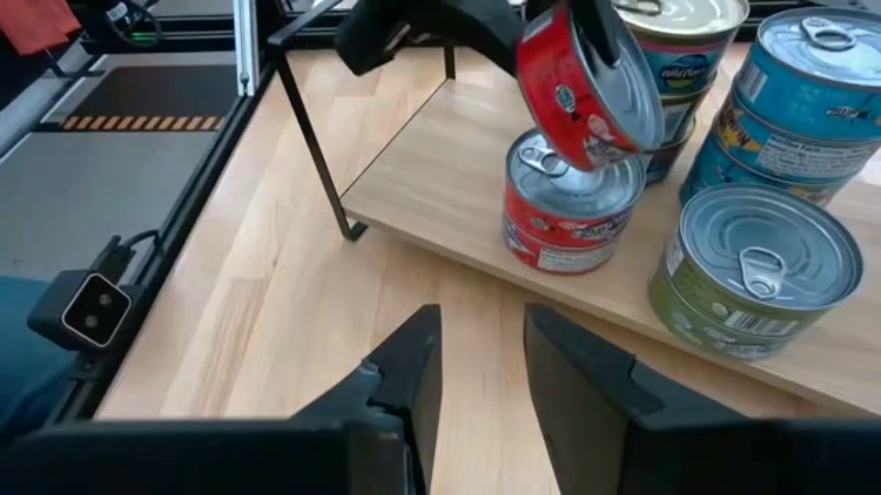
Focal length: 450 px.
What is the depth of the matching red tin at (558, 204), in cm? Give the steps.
True span ≈ 7.6 cm
Opposite edges: (505, 190), (626, 223)
Span in pixels = √((626 − 505)² + (223 − 190)²) = 125 px
Depth = focal length × true span / span in pixels = 450 × 7.6 / 125 = 27.4 cm
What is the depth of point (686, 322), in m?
0.258
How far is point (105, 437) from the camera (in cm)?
3.5
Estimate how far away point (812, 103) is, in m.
0.226
